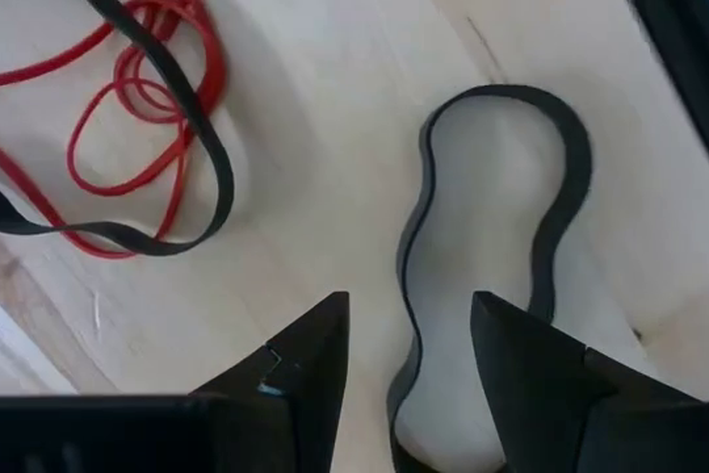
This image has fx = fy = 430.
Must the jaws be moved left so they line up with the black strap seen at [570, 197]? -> no
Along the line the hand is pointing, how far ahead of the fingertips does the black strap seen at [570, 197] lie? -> 4.1 centimetres
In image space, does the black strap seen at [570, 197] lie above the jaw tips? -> yes
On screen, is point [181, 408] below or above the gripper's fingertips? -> below
